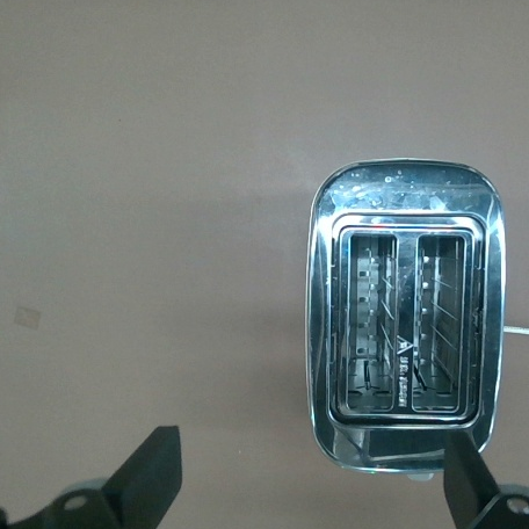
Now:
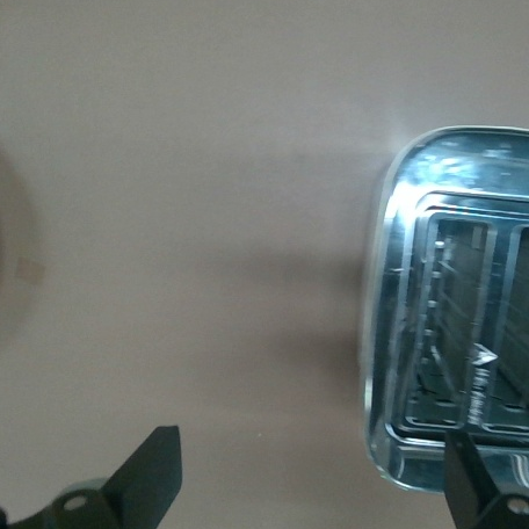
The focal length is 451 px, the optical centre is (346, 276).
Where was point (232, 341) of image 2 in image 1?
[209, 366]
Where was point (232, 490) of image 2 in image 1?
[217, 508]
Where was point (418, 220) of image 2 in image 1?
[336, 238]
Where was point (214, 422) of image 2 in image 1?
[196, 443]
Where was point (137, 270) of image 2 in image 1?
[121, 308]
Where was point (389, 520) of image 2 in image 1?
[366, 526]
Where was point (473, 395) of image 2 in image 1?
[400, 380]
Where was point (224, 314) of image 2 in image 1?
[200, 342]
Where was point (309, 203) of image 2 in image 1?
[268, 238]
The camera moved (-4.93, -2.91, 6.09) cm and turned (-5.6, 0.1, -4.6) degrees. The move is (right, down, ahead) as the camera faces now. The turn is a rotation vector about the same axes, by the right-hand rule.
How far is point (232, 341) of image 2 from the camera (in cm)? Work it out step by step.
In image 1: (209, 366)
Lens distortion: small
With the camera's turn undone = (209, 366) rotated by (5.6, -0.1, 4.6) degrees = (205, 310)
Parallax in y = 310 - 341 = -31 px
Pixels from centre = 310 - 276 = 34 px
Depth = (focal length * move down - pixels from centre * move ahead) / parallax = (451 * (-2.91) - 34 * 6.09) / (-31) = (-1312.41 - 207.06) / (-31) = -1519.47 / (-31) = 49.0 cm
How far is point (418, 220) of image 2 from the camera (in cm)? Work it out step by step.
In image 1: (336, 238)
Lens distortion: small
With the camera's turn undone = (336, 238) rotated by (5.6, -0.1, 4.6) degrees = (340, 192)
Parallax in x = 340 - 418 = -78 px
Pixels from centre = 340 - 346 = -6 px
Depth = (focal length * move right - pixels from centre * move ahead) / parallax = (451 * (-4.93) - (-6) * 6.09) / (-78) = (-2223.43 - (-36.54)) / (-78) = -2186.89 / (-78) = 28.0 cm
